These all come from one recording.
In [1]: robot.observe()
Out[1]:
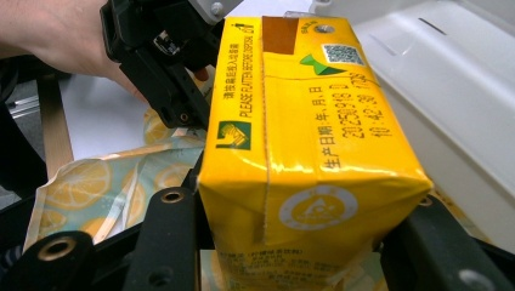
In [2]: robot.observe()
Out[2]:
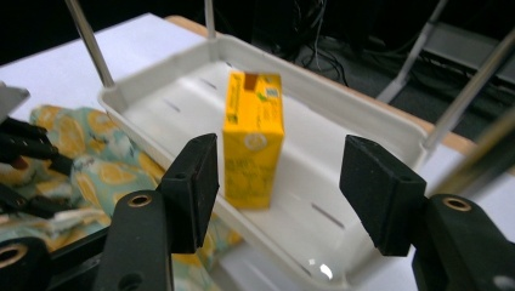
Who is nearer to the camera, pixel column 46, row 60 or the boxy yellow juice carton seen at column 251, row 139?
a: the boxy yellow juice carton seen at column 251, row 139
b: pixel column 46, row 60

a: the boxy yellow juice carton seen at column 251, row 139

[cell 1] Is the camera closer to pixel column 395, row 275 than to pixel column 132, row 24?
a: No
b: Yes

b: Yes

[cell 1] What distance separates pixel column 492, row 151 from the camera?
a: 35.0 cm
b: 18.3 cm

b: 18.3 cm

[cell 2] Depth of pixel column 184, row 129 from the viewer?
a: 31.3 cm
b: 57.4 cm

a: 31.3 cm

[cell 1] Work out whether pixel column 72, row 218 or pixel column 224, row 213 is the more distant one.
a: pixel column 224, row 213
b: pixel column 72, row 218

b: pixel column 72, row 218

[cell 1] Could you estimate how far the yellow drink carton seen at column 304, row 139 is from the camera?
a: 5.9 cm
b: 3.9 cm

a: 5.9 cm

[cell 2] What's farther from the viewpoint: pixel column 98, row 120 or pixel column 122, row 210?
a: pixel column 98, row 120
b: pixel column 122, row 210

a: pixel column 98, row 120

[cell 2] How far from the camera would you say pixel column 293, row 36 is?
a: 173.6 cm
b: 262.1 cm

a: 173.6 cm

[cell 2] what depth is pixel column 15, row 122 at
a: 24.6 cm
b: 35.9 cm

a: 24.6 cm

